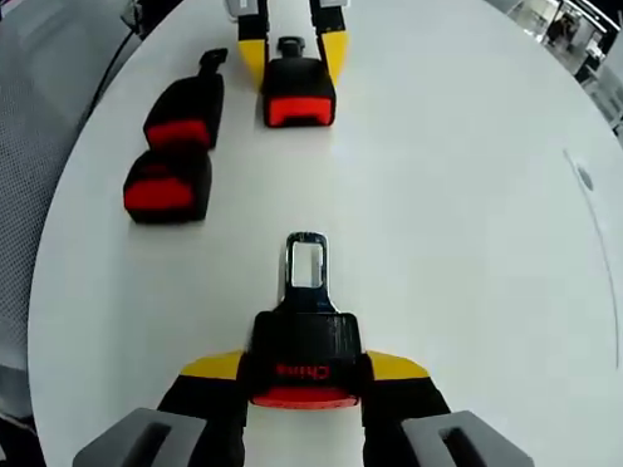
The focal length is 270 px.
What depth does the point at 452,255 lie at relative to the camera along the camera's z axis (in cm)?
16.2

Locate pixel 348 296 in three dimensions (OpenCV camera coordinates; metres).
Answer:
(0.021, 0.036, 0.147)

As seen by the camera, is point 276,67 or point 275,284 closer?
point 275,284

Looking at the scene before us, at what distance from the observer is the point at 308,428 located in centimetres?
11.6

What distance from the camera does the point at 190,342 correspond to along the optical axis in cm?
13.0

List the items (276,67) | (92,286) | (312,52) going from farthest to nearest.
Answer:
(312,52)
(276,67)
(92,286)

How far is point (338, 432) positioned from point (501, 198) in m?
0.213

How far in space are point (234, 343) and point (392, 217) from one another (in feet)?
0.405

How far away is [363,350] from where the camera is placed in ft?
0.445

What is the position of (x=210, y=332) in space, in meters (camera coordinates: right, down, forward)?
(-0.055, 0.055, 0.133)

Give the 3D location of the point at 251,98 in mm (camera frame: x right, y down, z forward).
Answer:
(-51, -118, 206)

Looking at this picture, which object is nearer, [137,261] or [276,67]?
[137,261]

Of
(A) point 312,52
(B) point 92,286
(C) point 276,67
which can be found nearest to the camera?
(B) point 92,286

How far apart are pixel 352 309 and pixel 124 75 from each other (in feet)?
1.171

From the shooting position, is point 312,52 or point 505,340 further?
point 312,52

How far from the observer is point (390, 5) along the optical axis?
36.0 centimetres

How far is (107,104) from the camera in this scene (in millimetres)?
204

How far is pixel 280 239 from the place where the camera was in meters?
0.158

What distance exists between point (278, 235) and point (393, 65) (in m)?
0.238

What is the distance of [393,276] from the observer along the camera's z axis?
0.504 feet

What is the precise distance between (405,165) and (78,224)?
0.260 m

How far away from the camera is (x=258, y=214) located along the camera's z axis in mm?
163

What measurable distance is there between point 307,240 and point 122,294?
0.124 meters
